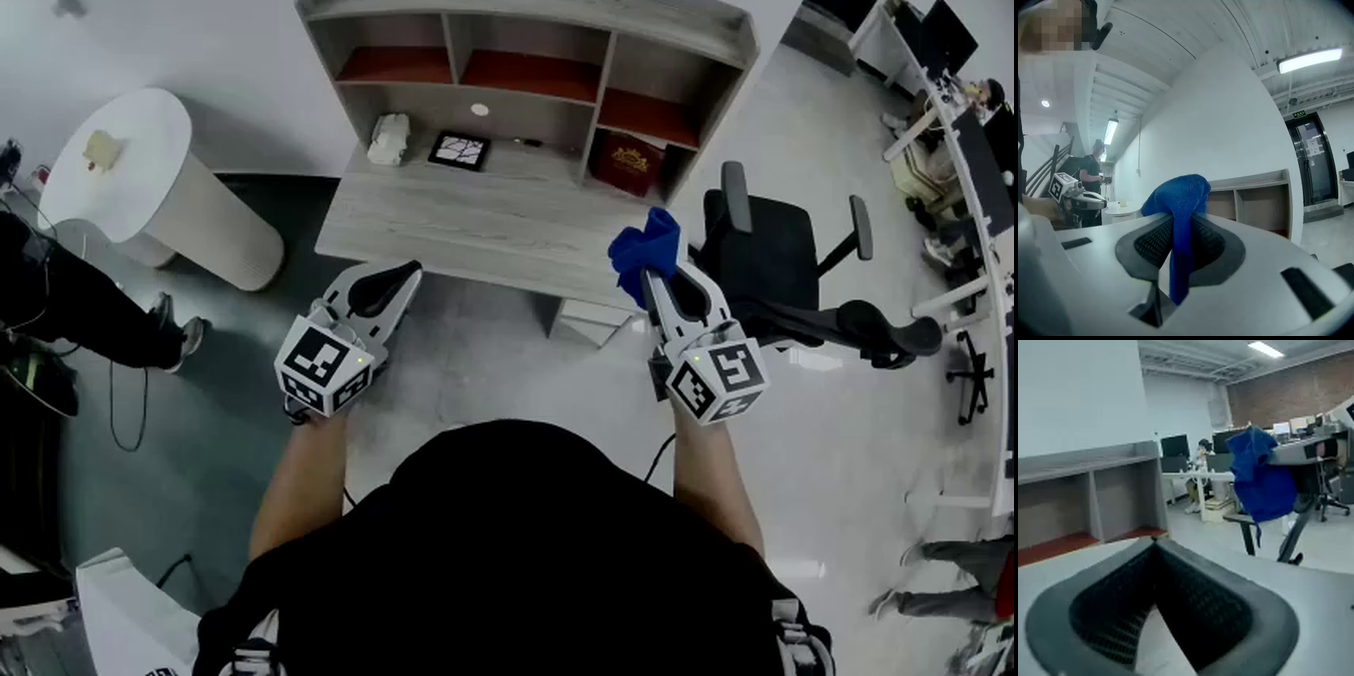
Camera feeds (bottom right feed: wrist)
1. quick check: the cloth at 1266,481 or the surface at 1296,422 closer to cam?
The cloth at 1266,481.
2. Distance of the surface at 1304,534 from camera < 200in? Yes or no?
Yes.
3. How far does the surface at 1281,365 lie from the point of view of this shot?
411.7cm.
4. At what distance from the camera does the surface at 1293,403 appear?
433.4cm.
